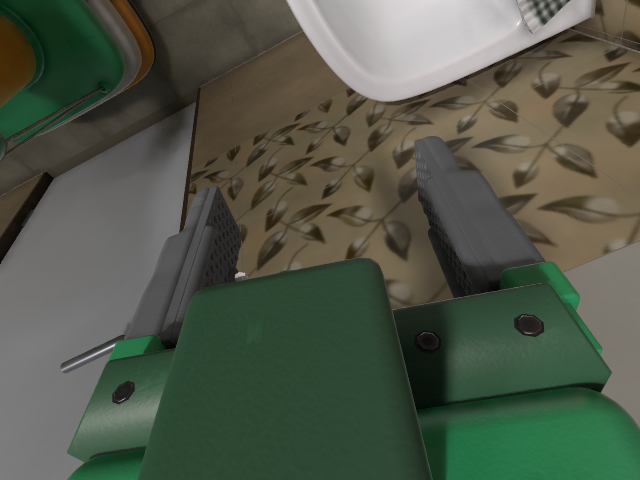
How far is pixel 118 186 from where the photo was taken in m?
1.022

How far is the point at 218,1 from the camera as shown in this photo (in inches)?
42.53

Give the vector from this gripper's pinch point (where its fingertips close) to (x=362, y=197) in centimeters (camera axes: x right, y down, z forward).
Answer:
(6.1, -4.1, 37.7)

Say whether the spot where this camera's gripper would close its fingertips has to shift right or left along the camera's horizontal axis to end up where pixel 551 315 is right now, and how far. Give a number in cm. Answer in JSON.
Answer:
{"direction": "right", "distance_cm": 4.1}

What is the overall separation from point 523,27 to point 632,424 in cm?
64.6

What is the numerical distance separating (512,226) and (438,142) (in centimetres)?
5.2

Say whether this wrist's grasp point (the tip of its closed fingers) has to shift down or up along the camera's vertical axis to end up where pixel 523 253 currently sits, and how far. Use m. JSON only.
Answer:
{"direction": "down", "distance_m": 0.024}

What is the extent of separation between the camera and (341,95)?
77.4 cm

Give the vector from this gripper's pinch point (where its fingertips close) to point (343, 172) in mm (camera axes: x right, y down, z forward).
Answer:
(38, -88, 436)

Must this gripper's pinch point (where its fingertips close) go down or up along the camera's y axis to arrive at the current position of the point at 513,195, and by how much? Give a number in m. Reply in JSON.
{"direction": "up", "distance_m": 0.031}

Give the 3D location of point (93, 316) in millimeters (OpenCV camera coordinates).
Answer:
(-407, 138, 662)

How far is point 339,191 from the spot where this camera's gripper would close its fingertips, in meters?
0.413

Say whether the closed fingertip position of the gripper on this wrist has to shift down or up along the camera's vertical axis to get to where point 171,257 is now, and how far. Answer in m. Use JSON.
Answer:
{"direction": "down", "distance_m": 0.027}

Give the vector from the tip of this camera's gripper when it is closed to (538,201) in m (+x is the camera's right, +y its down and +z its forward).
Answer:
(0.244, -0.022, 0.254)

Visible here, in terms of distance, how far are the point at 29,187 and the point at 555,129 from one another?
1.515 m

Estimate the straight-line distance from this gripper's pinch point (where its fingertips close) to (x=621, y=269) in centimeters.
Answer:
32.4

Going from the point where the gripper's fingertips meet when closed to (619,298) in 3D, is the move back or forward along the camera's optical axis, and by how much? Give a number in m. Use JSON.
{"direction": "forward", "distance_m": 0.158}

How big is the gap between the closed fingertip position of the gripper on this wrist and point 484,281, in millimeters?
85

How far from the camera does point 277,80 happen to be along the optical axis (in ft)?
3.218

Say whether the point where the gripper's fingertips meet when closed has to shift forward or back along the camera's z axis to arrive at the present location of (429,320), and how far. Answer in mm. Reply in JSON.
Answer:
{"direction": "back", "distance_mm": 87}
